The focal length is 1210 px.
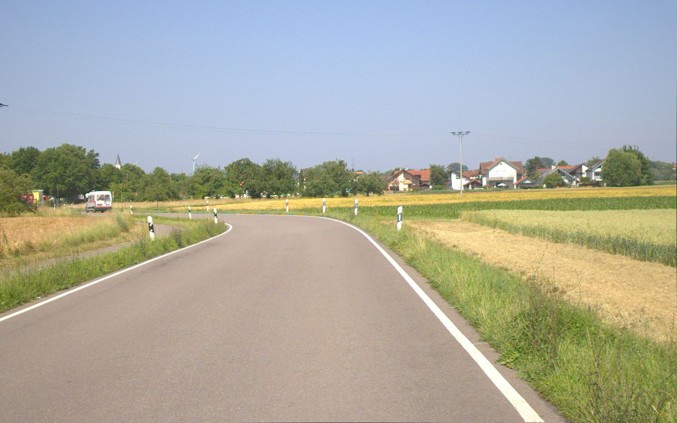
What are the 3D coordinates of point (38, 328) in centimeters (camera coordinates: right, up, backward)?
(-353, -143, -1437)

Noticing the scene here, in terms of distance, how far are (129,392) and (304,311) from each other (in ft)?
20.1

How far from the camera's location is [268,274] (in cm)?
2167

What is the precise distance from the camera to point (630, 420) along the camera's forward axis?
6624 millimetres

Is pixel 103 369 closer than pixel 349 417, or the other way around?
pixel 349 417

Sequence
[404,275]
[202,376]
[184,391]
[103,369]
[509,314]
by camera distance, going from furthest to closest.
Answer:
[404,275]
[509,314]
[103,369]
[202,376]
[184,391]

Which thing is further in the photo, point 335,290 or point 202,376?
point 335,290

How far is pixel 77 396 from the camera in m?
9.12

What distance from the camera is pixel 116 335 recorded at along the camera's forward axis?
12921mm

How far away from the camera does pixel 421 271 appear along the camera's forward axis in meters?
22.4

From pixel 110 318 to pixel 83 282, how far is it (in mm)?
6248

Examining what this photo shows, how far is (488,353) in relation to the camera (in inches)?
444

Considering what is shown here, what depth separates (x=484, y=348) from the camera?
11.7 m

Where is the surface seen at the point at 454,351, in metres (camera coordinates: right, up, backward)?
(1.11, -1.35, -11.35)

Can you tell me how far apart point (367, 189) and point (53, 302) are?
4252 cm

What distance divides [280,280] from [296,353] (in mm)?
9020

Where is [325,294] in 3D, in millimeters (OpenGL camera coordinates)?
(-150, -1261, -17494)

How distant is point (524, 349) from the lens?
1034cm

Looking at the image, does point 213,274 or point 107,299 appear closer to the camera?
point 107,299

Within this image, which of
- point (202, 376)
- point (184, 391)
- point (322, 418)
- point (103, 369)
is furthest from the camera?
point (103, 369)

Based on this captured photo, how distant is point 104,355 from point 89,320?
3684mm

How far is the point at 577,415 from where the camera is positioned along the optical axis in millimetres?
7942

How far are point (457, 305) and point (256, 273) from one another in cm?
698
